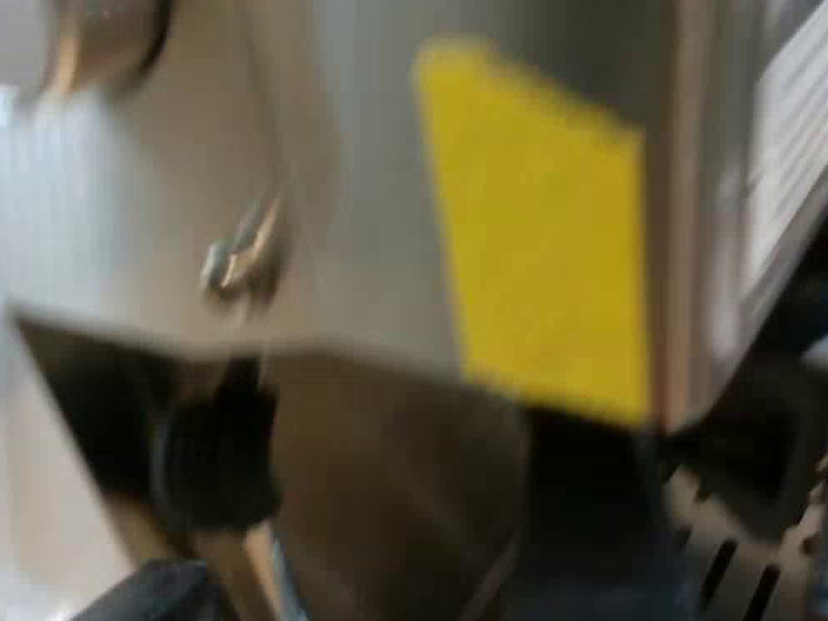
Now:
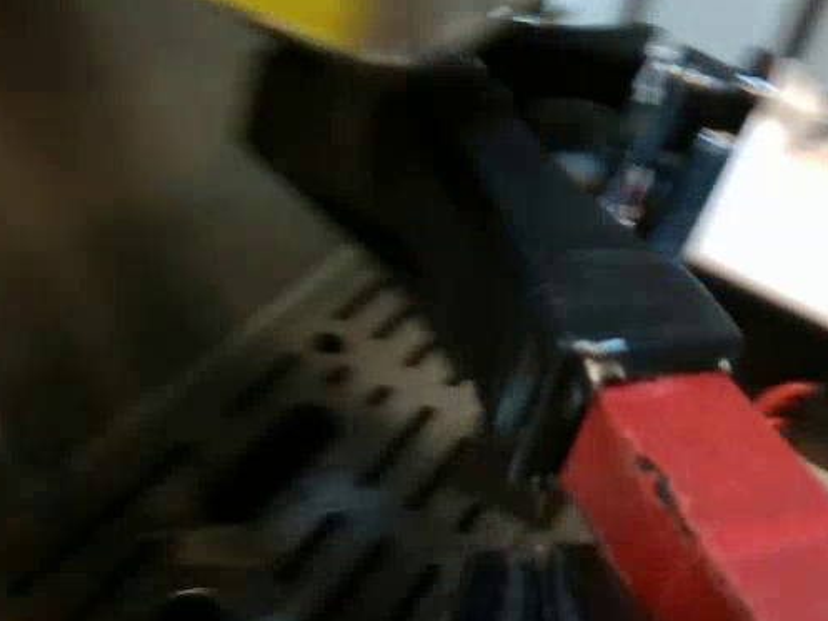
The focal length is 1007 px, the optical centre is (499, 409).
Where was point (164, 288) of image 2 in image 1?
[442, 502]
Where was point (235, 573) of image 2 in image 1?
out of view
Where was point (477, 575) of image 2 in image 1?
on the gripper
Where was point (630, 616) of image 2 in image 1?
on the gripper
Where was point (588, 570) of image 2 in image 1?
on the gripper
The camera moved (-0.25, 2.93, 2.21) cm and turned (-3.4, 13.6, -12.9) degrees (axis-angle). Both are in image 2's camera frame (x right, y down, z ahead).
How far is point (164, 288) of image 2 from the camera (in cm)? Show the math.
Match in image 1: (442, 502)
Lens distortion: small
Without the rotation = (442, 502) rotated by (3.4, -13.6, 12.9) degrees = (183, 402)
Parallax in y = 402 - 288 = 114 px
Pixels from centre = 402 - 409 = -7 px
Depth = (focal length * move down - pixels from centre * move ahead) / parallax = (1007 * 2.93 - (-7) * 2.21) / 114 = (2950.51 - (-15.47)) / 114 = 2965.98 / 114 = 26.0 cm
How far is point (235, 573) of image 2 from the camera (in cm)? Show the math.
Match in image 1: out of view, so can't triangulate
Estimated depth ≈ 25.3 cm
